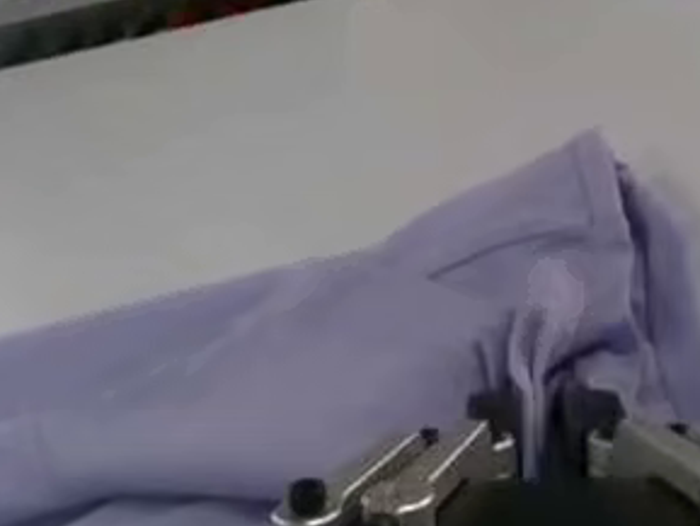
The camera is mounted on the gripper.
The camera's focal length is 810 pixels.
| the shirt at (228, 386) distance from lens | 11.1 inches. |
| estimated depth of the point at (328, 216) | 13.9 inches. |
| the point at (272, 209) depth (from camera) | 14.7 inches. |
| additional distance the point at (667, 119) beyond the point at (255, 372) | 1.8 inches. |
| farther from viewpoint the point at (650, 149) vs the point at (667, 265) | The point at (650, 149). |
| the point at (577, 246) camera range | 10.8 inches. |
